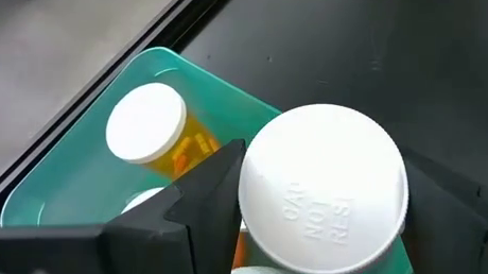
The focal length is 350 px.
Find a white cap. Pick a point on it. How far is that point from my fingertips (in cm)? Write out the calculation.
Where the fingertips would meet: at (317, 155), depth ≈ 11.0 cm
White cap: at (321, 190), depth ≈ 8.6 cm
Ahead = object depth − fingertip depth = 8.6 − 11.0 = -2.4 cm
Right of the fingertips ≈ -0.1 cm
Down from the fingertips ≈ 0.5 cm
Total distance = √(ahead² + right² + down²) = √((-2.4)² + (-0.1)² + 0.5²) = 2.5 cm
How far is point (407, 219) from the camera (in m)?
0.09
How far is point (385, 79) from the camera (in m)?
0.23
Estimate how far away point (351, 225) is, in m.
0.08
